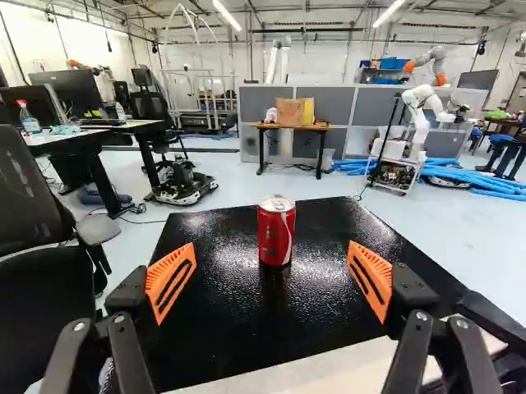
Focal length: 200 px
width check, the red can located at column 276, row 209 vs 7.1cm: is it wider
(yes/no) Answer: No.
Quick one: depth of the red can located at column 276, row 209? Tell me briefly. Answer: I'd say 27.2cm.
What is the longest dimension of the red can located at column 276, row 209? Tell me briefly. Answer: About 11.2cm.
